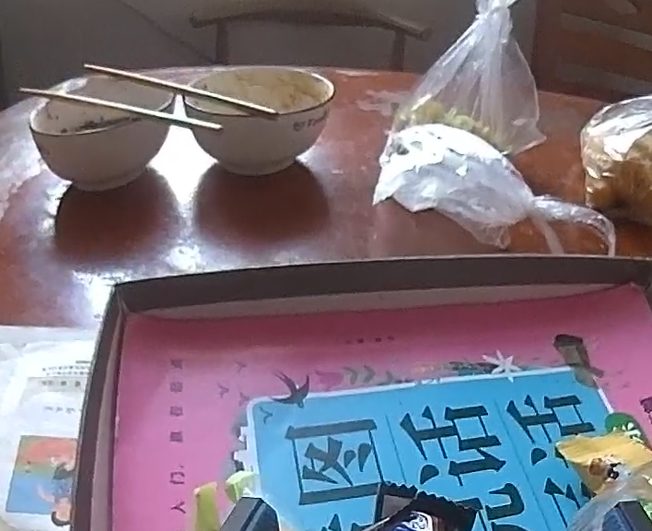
### Point (484, 429) to point (189, 311), how far in cm? Answer in JSON.
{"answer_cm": 14.9}

### Point (159, 35) to point (394, 473), how far in cm? Answer in JSON.
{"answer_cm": 118.0}

### Point (494, 514) to point (63, 104), how far in cm? Answer in JSON.
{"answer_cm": 42.2}

### Point (494, 514) closer than 8 cm to the lens? Answer in JSON.
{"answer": false}

